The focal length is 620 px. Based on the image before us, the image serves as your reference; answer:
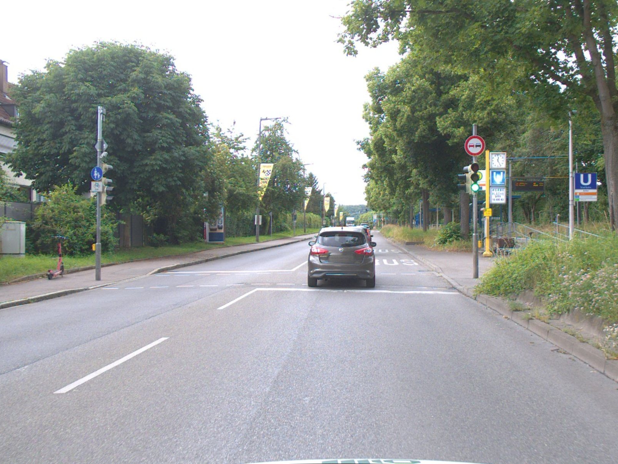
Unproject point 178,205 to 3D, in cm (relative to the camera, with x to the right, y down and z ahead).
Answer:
(-747, -145, 3617)

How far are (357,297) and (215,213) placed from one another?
27886 millimetres

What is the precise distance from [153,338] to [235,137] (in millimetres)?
41244

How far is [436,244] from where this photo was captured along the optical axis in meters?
37.3

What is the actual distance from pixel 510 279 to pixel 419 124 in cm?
2068

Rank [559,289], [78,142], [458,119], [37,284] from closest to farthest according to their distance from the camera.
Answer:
[559,289]
[37,284]
[78,142]
[458,119]

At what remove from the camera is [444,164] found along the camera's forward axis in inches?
1496

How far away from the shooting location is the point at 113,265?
2488 centimetres

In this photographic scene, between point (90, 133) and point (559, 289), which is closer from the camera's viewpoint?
point (559, 289)

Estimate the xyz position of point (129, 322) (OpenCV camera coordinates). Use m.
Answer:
(-2.97, 1.43, 10.53)

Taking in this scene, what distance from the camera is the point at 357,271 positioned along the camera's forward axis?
15276 millimetres

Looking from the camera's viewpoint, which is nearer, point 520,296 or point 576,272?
point 576,272

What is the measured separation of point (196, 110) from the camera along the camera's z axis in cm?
3254

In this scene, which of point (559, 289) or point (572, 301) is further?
point (559, 289)

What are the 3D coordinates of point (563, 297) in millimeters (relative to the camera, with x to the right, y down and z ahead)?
(4012, 982, 9657)

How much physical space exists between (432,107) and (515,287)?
21.3 metres

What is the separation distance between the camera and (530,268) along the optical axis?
11.3m

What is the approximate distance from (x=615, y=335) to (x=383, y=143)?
36730 mm

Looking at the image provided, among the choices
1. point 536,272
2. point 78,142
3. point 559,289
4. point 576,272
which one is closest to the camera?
point 576,272

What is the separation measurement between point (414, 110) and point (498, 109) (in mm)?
4432

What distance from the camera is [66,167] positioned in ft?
112

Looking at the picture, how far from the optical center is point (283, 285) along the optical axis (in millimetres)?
16416

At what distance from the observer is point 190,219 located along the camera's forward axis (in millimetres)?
40317
